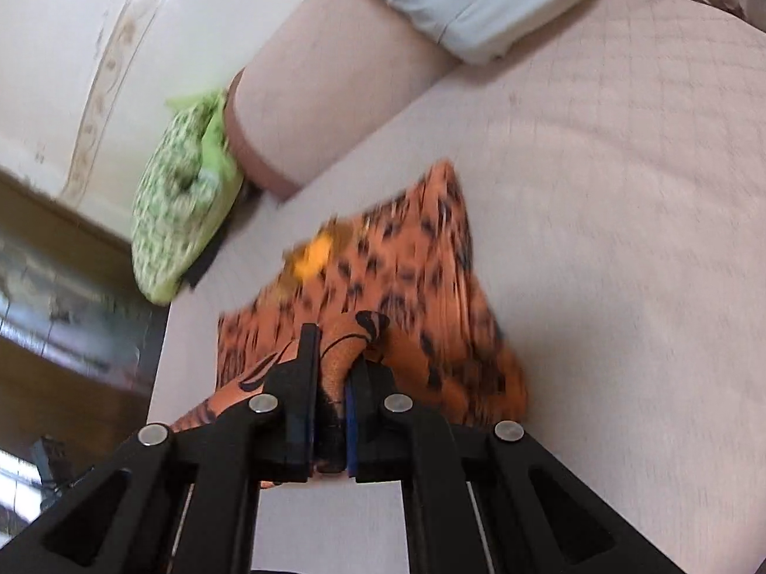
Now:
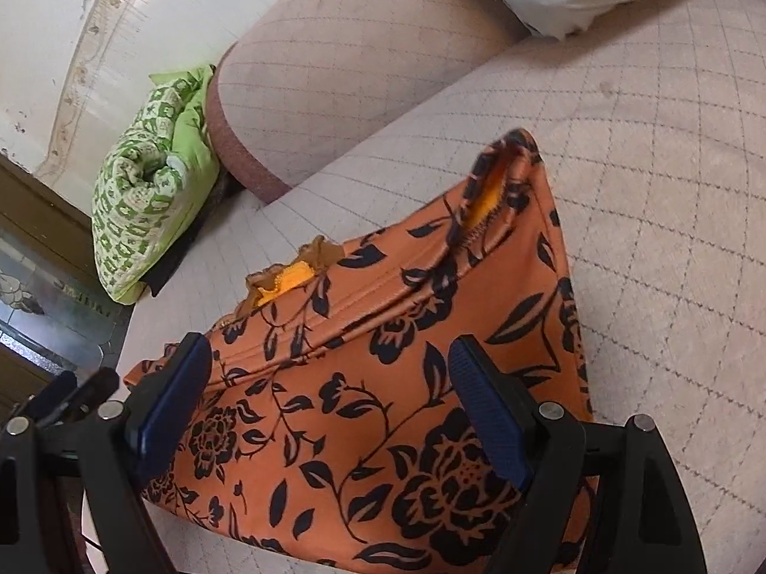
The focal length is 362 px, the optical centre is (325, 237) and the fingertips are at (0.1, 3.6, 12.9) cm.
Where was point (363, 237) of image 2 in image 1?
[363, 212]
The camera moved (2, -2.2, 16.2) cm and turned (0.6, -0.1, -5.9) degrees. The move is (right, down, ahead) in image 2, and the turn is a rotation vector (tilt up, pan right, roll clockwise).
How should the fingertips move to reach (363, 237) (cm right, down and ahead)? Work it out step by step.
Same point in image 1: (363, 212)
Lens distortion: small
Corrected for the turn = (363, 212) rotated by (-0.6, 0.1, 5.9) degrees = (366, 220)
Disparity in y = 220 - 237 = -17 px
Pixels from centre = 220 - 237 = -17 px
Depth = (focal length · move down - pixels from centre · move ahead) / disparity = (362 · (-2.2) - (-17) · 16.2) / (-17) = (-796.4 - (-275.4)) / (-17) = -521 / (-17) = 30.6 cm
Right of the camera = (x - centre x) · depth / focal length = (363 - 325) · 30.6 / 362 = 3.2 cm
Down from the camera = (y - centre y) · depth / focal length = (237 - 237) · 30.6 / 362 = 0.0 cm
Offset = (right, down, depth) - fingertips = (3.2, 0.0, 30.6) - (0.1, 3.6, 12.9) = (3.1, -3.6, 17.7) cm
Would the fingertips close on that exact spot? no
